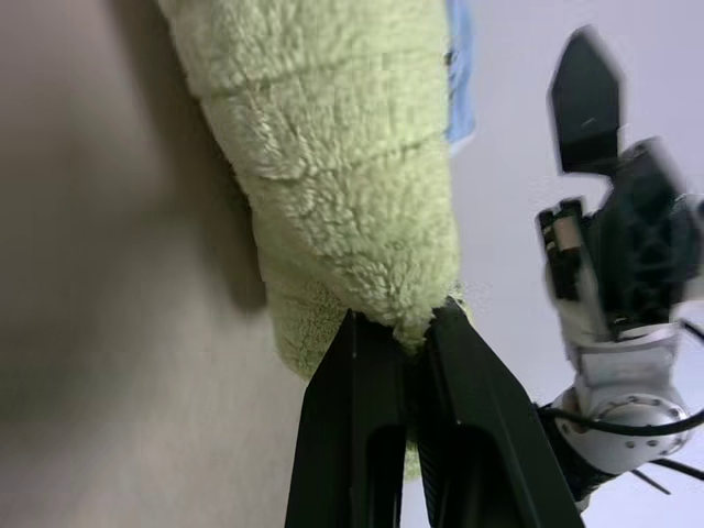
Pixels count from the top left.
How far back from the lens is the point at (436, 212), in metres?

The point at (436, 212) sits about 0.069 m away.

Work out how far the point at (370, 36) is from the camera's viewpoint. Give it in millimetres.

About 62 mm from the camera.

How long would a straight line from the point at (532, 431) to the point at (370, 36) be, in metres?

About 0.062 m apart.

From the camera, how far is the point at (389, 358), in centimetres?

Approximately 6.7 cm.

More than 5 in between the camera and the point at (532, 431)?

No

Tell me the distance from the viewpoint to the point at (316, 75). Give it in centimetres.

6.1 cm from the camera.

